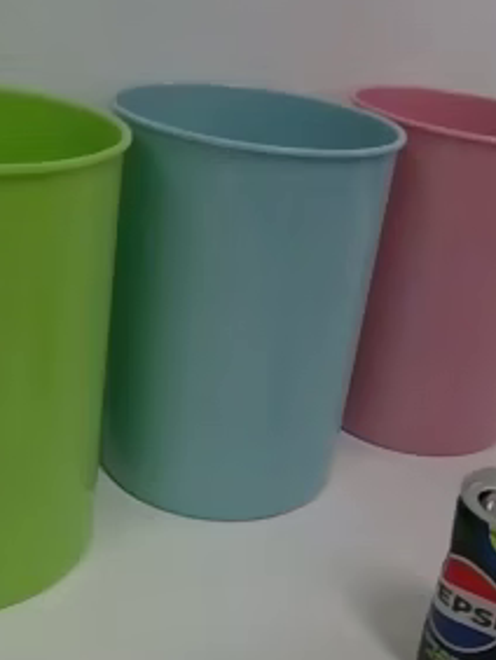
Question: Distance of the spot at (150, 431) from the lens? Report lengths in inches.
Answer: 20.6in or so.

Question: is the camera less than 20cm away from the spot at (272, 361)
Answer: no

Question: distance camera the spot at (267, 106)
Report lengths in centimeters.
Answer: Somewhere near 59.0cm.

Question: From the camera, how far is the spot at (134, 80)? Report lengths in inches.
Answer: 22.3in or so.

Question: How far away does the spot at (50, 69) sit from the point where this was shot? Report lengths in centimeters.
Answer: The spot at (50, 69) sits about 53.8cm away.

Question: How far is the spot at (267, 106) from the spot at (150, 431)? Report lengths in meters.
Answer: I'd say 0.221m.

